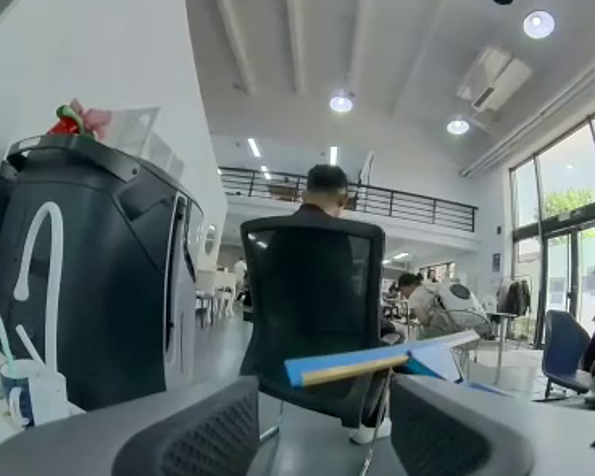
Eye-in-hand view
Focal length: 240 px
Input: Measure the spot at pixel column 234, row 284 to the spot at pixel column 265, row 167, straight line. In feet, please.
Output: 13.0 feet
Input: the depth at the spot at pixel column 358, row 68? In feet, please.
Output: 17.0 feet
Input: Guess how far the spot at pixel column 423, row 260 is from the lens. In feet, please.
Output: 22.3 feet
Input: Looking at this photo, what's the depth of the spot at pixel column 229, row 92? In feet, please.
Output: 21.0 feet
